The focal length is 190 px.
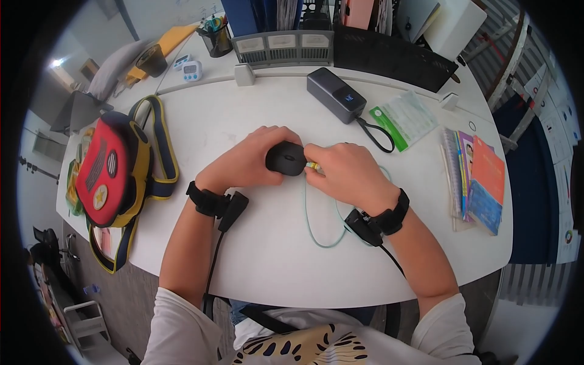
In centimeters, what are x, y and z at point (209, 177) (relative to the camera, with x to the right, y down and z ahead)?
(-13.5, -1.5, 25.3)

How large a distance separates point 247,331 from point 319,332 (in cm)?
22.2

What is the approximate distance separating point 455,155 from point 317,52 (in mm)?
416

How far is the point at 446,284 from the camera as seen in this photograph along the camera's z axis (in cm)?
21.8

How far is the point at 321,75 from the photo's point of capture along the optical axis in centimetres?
34.0

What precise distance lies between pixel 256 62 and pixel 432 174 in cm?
49.9

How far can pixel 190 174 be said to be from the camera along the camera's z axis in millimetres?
339

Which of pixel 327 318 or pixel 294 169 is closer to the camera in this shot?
pixel 294 169

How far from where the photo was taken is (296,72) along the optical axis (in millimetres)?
401

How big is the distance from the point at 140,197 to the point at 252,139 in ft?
0.907

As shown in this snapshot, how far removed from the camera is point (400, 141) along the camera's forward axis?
35.2cm

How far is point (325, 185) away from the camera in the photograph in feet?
0.869

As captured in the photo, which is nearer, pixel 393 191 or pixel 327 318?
pixel 393 191

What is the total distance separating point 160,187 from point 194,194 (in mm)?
160

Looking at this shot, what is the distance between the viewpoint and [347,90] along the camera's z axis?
33.0 cm

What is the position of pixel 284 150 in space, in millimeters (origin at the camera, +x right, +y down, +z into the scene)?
(-28, -61, 303)

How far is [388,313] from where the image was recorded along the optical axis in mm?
408

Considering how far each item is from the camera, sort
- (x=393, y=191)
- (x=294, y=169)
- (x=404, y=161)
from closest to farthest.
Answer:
(x=393, y=191) → (x=294, y=169) → (x=404, y=161)

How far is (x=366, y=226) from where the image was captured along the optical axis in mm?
266

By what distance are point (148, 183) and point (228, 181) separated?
9.46 inches

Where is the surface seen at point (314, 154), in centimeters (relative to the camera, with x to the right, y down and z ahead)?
(1.9, -4.7, 26.2)

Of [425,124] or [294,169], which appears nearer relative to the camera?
[294,169]

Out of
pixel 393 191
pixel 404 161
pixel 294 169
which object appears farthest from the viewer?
pixel 404 161
